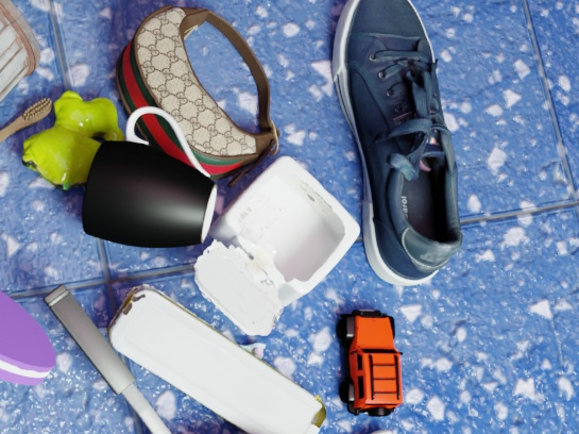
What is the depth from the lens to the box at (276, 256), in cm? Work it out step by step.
Edge pixels: (325, 188), (215, 306)
Actual span across the view: about 14.3 cm
Apparent span = sqrt((325 - 215)^2 + (306 - 188)^2) = 161 px
Focal length: about 970 px
Depth = focal length * actual span / apparent span = 970 * 14.3 / 161 = 86.2 cm
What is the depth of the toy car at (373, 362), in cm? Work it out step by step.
Edge pixels: (367, 310), (372, 415)
Actual span across the view: about 9.6 cm
Apparent span = sqrt((372 - 367)^2 + (415 - 310)^2) = 105 px
Depth = focal length * actual span / apparent span = 970 * 9.6 / 105 = 88.7 cm
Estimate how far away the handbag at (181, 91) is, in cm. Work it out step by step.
Edge pixels: (145, 17), (246, 170)
Actual span across the view: about 16.7 cm
Apparent span = sqrt((246 - 145)^2 + (170 - 17)^2) = 183 px
Depth = focal length * actual span / apparent span = 970 * 16.7 / 183 = 88.5 cm
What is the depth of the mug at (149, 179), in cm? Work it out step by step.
Edge pixels: (149, 106), (149, 247)
Actual span across the view: about 12.0 cm
Apparent span = 247 - 106 = 141 px
Depth = focal length * actual span / apparent span = 970 * 12.0 / 141 = 82.6 cm
